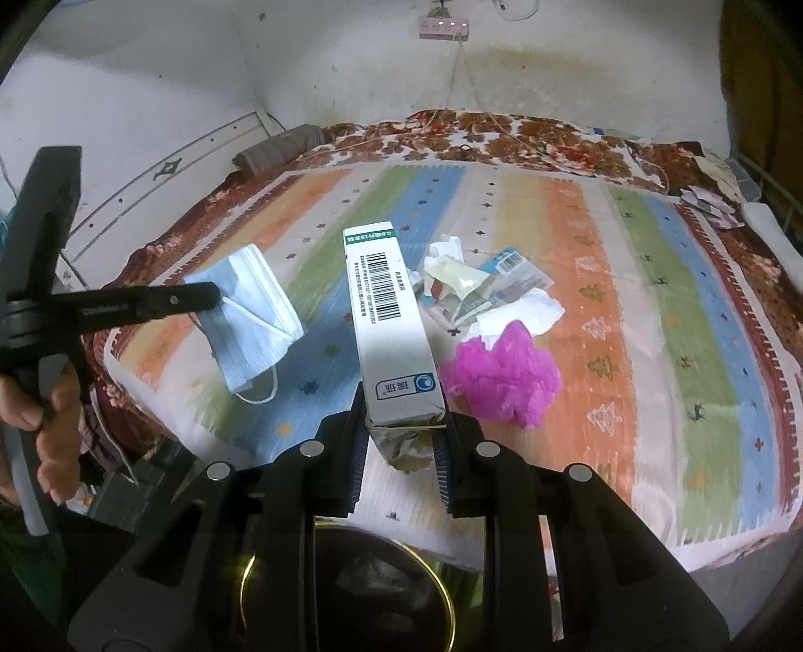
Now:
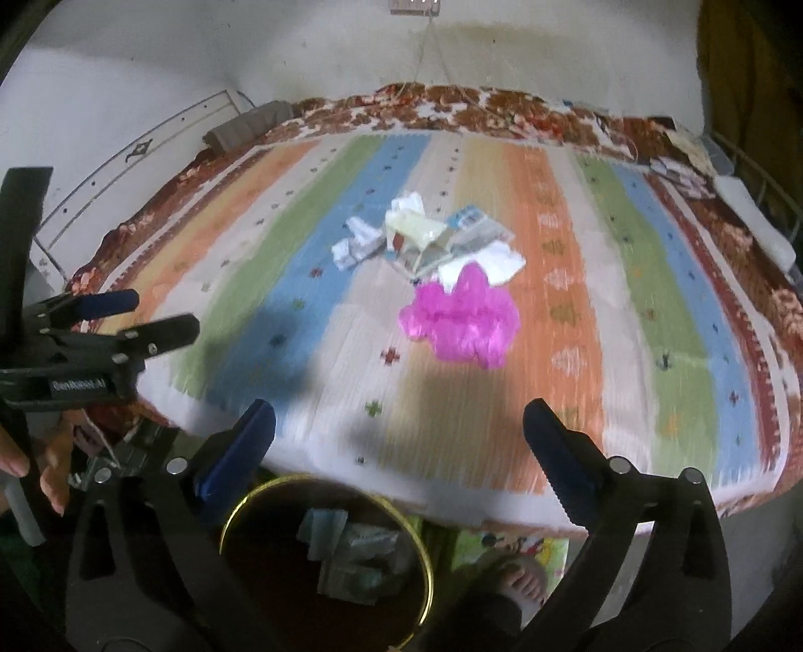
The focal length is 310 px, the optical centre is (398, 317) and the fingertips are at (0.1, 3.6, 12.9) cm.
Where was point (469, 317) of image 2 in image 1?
[511, 380]
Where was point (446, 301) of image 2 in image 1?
[489, 363]
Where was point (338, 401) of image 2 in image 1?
[373, 456]
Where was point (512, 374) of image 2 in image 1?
[549, 434]
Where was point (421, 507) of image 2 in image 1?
[449, 558]
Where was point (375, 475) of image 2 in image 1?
[407, 529]
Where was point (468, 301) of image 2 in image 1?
[510, 364]
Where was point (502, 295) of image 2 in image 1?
[545, 357]
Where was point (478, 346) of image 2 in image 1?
[517, 408]
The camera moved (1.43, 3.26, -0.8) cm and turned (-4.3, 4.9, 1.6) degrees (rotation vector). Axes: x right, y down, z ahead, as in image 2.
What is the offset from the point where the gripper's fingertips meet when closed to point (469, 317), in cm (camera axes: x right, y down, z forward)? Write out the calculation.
Match in image 1: (511, 380)
Lens distortion: too large to triangulate
Depth ≈ 27.6 cm
Right of the camera ≈ 6.5 cm
Down from the camera ≈ 0.0 cm
Offset = (right, down, depth) - fingertips = (6.5, 0.0, 27.6) - (0.1, 3.6, 12.9) = (6.4, -3.6, 14.7) cm
Would the fingertips close on that exact spot? no
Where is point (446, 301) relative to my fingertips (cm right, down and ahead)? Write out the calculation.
Match in image 1: (489, 363)
Lens distortion: small
Without the rotation = (489, 363) rotated by (4.3, -4.9, -1.6) degrees = (461, 337)
Shift in y = 337 - 301 = 36 px
Pixels from centre = 337 - 317 = 20 px
Depth = (focal length * move down - pixels from centre * move ahead) / shift = (310 * 3.26 - 20 * (-0.8)) / 36 = (1010.6 - (-16)) / 36 = 1026.6 / 36 = 28.5 cm
Right of the camera = (x - centre x) * depth / focal length = (446 - 398) * 28.5 / 310 = 4.4 cm
Down from the camera = (y - centre y) * depth / focal length = (301 - 317) * 28.5 / 310 = -1.5 cm
Offset = (right, down, depth) - fingertips = (4.4, -1.5, 28.5) - (0.1, 3.6, 12.9) = (4.3, -5.1, 15.6) cm
Would the fingertips close on that exact spot? no
